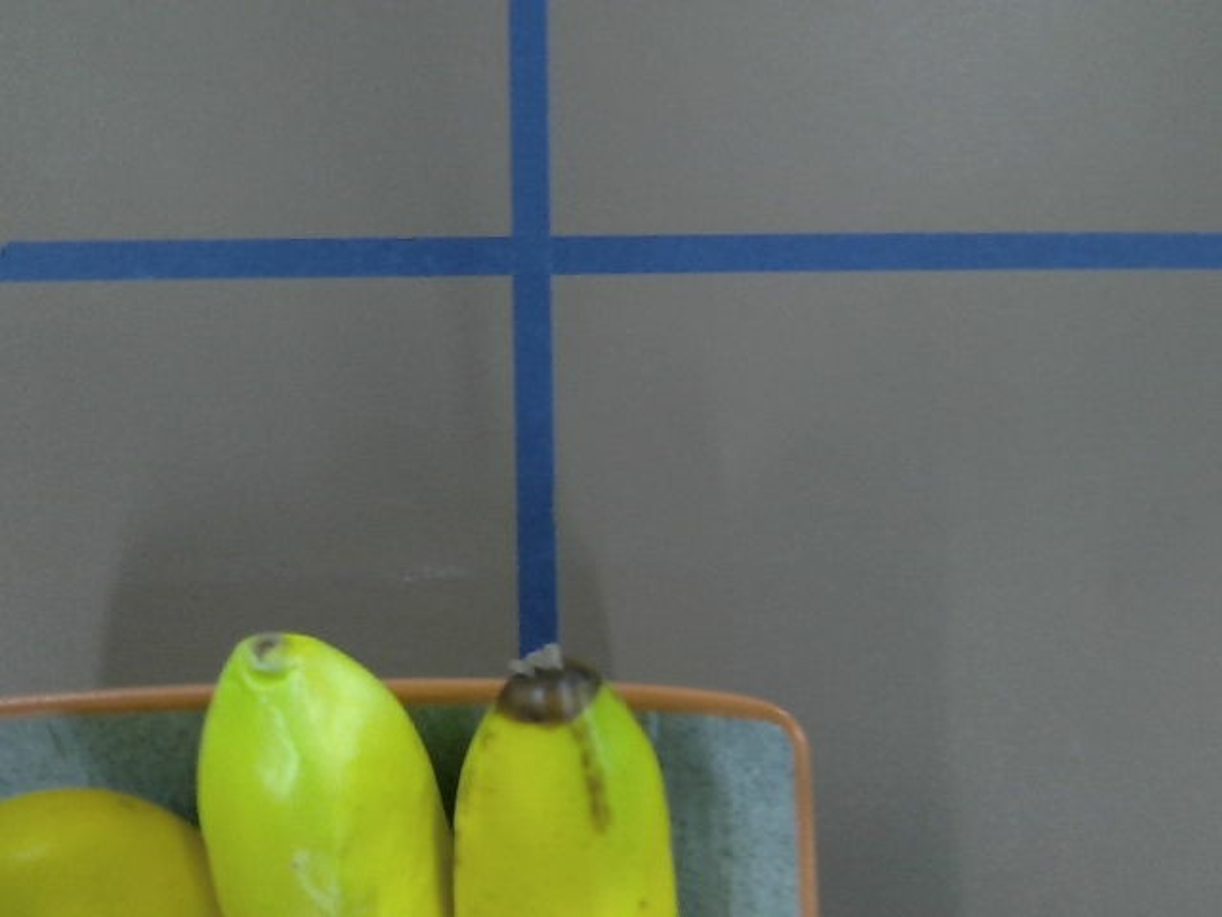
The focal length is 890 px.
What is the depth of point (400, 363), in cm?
23.6
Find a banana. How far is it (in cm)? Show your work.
Pixel: (325, 822)
Edge pixels: (197, 774), (434, 774)
Span in the image = 434 - 197 = 237 px
Actual span ≈ 4.1 cm
Depth = focal length · actual span / span in the image = 890 · 4.1 / 237 = 15.4 cm
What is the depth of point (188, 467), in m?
0.23
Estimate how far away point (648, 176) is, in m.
0.24
